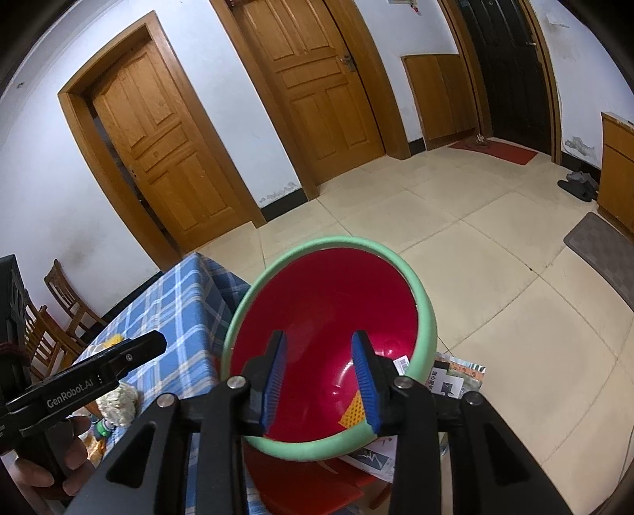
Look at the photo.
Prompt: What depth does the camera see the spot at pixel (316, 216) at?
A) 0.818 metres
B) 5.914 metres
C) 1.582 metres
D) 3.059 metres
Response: C

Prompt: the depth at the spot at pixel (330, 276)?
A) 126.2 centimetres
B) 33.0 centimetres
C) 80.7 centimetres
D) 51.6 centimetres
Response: B

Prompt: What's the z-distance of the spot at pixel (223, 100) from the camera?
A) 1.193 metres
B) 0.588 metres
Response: A

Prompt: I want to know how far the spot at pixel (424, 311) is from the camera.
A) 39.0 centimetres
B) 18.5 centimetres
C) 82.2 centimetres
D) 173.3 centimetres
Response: B

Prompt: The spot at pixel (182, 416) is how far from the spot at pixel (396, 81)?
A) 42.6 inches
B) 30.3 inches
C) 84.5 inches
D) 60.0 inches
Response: C

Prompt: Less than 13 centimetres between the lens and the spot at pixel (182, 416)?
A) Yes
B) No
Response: A

